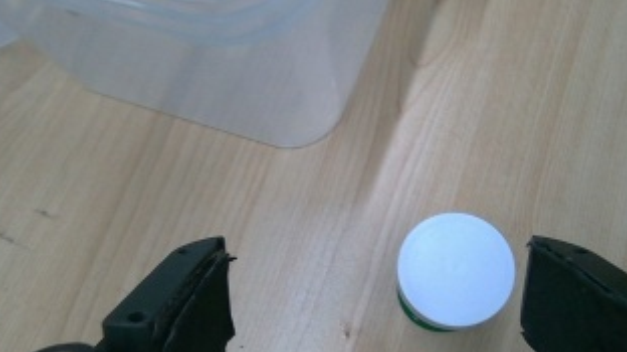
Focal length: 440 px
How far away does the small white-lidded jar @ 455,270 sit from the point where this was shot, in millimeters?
151
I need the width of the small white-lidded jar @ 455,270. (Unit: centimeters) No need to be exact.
4
